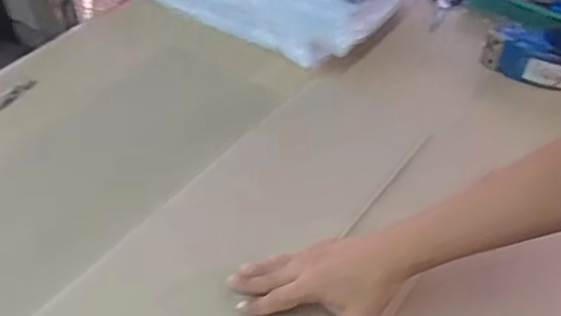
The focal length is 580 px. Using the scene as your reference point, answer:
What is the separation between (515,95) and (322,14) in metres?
0.326

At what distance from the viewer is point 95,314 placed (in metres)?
0.537

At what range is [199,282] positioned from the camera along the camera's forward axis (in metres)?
0.564

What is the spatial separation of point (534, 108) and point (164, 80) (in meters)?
0.584

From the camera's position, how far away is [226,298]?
1.808ft

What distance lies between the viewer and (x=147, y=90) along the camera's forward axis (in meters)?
0.941

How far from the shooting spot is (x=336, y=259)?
495 mm

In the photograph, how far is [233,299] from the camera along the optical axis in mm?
548

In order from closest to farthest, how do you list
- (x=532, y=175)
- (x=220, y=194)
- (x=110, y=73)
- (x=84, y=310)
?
(x=532, y=175)
(x=84, y=310)
(x=220, y=194)
(x=110, y=73)

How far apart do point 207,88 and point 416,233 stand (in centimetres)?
55.9

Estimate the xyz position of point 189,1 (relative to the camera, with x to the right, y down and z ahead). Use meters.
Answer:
(-0.155, -0.268, 0.999)

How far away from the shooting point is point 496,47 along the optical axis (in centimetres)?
89.5

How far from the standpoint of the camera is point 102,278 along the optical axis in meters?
0.570

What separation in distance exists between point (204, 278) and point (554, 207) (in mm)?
323

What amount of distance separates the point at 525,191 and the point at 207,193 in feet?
1.194

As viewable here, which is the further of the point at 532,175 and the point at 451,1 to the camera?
the point at 451,1

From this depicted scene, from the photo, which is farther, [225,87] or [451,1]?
[451,1]

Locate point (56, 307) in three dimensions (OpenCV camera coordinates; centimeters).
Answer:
(-20.1, 13.4, 54.3)

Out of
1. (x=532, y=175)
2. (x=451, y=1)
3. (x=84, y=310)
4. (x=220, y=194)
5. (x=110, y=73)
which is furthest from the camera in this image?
(x=451, y=1)

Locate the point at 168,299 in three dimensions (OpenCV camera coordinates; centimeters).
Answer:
(-10.4, 13.1, 55.4)

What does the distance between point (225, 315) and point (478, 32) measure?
2.365 feet

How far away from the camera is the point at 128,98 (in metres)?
0.943

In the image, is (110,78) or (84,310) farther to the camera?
(110,78)
